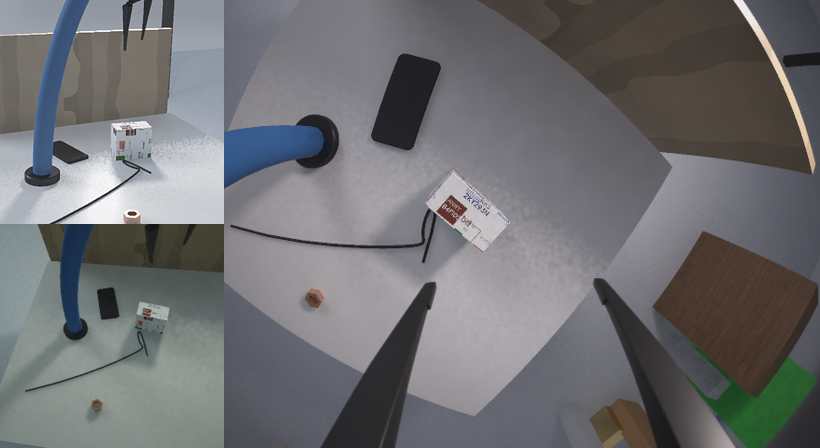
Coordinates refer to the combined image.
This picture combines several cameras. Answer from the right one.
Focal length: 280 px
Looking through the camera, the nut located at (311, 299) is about 419 millimeters away.
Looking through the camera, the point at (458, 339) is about 523 millimeters away.
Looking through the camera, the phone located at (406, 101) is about 382 millimeters away.
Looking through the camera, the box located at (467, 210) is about 368 millimeters away.
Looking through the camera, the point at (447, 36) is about 376 millimeters away.
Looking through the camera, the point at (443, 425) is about 1410 millimeters away.
